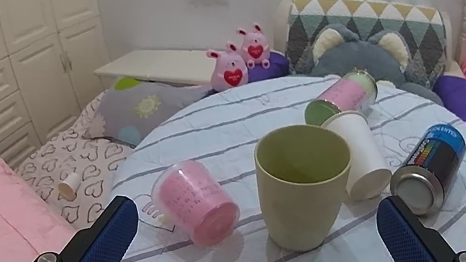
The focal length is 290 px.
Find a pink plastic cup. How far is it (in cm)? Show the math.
Pixel: (184, 192)
Edge pixels: (165, 171), (229, 235)
Size in the image = sqrt((229 - 165)^2 + (235 - 171)^2) = 91 px
Physical size: about 8.6 cm
Depth = focal length * physical size / size in the image = 290 * 8.6 / 91 = 27.4 cm
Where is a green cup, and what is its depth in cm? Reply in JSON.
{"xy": [302, 162], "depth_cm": 25.8}
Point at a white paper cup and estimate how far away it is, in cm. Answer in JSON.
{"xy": [370, 175], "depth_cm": 27.1}
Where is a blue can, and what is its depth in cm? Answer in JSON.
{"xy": [422, 182], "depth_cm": 24.0}
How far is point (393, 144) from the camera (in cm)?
37.3
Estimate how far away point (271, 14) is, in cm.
132.7
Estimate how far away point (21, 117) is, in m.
1.318
